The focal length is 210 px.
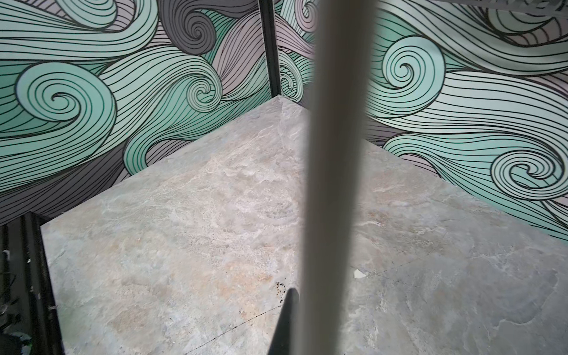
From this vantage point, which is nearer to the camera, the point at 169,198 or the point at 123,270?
the point at 123,270

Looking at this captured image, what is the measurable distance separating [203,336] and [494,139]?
0.62m

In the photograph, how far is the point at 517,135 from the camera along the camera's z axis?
0.37 metres

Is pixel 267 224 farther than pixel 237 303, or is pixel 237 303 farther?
pixel 267 224

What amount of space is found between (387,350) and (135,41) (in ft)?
2.44

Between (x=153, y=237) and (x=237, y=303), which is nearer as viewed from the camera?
(x=237, y=303)

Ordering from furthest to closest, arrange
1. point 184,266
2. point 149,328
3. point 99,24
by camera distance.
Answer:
point 99,24, point 184,266, point 149,328

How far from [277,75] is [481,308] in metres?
0.79

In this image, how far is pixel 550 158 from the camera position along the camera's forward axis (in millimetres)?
347

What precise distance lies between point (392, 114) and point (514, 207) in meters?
0.31

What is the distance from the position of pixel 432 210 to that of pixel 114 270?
25.26 inches

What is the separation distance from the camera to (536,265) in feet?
1.15

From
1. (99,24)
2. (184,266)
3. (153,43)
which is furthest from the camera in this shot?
(153,43)

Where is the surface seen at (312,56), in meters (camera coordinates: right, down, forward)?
(0.087, -0.339, 0.633)

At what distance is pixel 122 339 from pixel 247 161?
1.294 feet

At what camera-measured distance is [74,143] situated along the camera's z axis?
529mm

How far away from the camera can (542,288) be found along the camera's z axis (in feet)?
1.07

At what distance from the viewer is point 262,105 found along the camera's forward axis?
0.76 meters

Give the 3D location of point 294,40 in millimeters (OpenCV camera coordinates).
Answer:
(36, -391, 652)

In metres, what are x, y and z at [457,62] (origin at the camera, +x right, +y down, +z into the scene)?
(0.329, -0.205, 0.383)

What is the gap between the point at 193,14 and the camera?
0.55 meters

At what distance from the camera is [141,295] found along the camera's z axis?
1.284 feet

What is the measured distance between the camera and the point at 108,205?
20.89 inches
